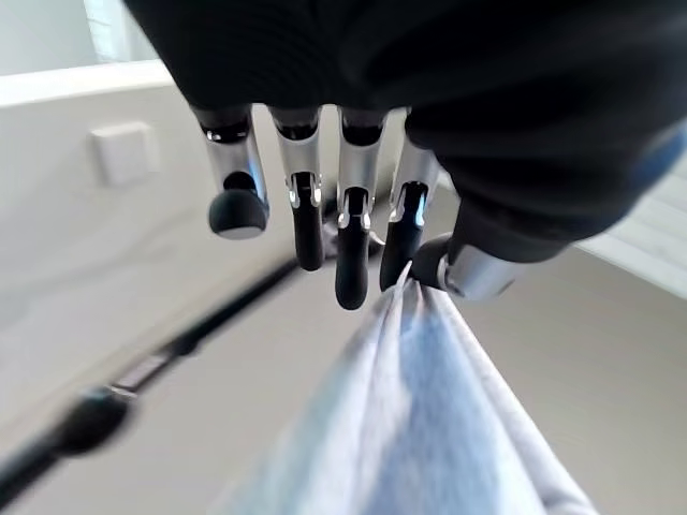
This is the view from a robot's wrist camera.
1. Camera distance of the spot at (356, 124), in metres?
Approximately 0.128 m
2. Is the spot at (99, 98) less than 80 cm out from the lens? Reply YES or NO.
YES
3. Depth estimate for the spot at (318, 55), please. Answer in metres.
Approximately 0.062 m
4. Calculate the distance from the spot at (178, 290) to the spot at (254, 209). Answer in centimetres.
Approximately 72.6 cm
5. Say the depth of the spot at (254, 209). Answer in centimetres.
Approximately 11.1 cm
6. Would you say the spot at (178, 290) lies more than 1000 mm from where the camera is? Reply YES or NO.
NO
